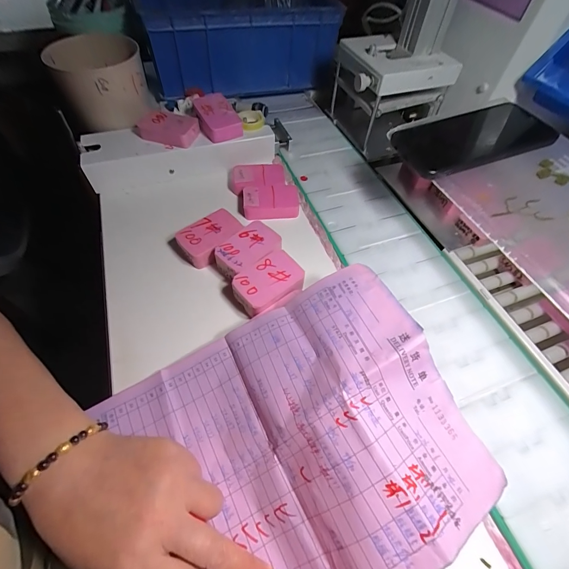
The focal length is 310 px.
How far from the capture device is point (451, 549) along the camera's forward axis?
18.3cm

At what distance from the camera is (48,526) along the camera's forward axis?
0.18 meters

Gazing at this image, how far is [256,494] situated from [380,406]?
11.8cm

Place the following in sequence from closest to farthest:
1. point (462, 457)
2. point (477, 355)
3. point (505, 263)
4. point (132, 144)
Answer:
point (462, 457), point (477, 355), point (505, 263), point (132, 144)

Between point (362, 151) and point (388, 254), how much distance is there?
0.688ft

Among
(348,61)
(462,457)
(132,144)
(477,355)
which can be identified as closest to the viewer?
(462,457)

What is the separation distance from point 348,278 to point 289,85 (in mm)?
500

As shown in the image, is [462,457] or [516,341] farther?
[516,341]

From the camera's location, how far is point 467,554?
0.22m

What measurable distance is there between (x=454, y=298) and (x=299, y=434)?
0.23 m

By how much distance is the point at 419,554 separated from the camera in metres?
0.18

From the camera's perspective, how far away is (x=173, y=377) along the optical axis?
0.910ft

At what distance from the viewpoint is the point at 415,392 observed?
224 mm

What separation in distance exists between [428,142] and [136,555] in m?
0.42

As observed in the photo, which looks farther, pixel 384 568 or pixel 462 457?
pixel 462 457

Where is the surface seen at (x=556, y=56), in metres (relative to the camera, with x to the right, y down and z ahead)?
(0.326, -0.273, 0.368)

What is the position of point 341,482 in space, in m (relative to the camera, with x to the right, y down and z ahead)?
(0.038, 0.131, 0.204)

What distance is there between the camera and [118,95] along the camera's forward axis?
0.41 metres

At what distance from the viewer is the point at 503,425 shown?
265mm

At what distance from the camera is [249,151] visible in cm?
45.1

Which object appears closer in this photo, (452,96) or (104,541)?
(104,541)

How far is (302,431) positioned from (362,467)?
46mm

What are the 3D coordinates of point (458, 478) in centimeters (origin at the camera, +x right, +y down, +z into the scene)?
(11.7, 13.1, 20.7)
